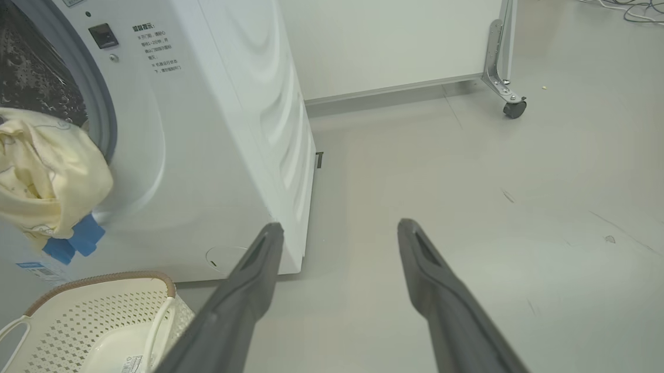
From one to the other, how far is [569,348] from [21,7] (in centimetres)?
79.2

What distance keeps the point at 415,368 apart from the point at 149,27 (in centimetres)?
54.4

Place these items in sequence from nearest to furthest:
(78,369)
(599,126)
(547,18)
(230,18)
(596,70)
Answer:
(230,18) < (78,369) < (599,126) < (596,70) < (547,18)

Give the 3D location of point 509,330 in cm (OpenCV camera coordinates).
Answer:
(28.1, 22.9, 44.4)

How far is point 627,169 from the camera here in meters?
0.633

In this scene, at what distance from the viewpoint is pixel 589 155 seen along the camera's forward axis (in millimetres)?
687

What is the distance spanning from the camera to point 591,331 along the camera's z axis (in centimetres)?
41.9

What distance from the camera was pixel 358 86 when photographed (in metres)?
0.974

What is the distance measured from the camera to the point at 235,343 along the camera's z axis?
2.75 inches

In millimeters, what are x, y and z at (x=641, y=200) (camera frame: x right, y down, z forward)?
(646, 28, 566)

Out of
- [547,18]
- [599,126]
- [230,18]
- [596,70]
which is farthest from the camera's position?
[547,18]

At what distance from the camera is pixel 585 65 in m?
1.002

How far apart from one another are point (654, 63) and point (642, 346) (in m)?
1.103

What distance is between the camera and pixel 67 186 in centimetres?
34.1

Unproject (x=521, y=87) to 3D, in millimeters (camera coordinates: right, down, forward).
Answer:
(649, -341, 977)

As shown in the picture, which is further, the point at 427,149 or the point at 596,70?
the point at 596,70

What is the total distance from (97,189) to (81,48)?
16.8 cm

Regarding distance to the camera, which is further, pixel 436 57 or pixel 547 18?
pixel 547 18

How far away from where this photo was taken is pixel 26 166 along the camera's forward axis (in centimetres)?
33.5

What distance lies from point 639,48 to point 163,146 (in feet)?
5.276

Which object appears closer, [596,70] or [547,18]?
[596,70]

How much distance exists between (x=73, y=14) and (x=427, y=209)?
64.5 centimetres

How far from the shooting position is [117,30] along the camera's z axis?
0.947 feet
